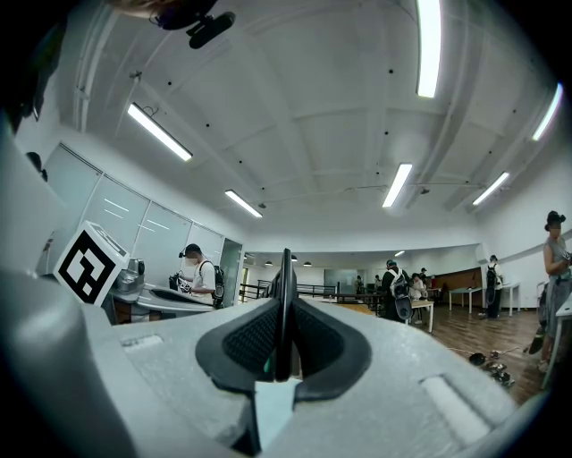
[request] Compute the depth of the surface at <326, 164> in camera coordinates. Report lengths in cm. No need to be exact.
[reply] 267 centimeters
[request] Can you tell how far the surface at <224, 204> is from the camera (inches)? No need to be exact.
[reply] 147 inches
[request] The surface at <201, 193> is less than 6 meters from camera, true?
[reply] yes
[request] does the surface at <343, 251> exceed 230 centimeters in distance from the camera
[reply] yes
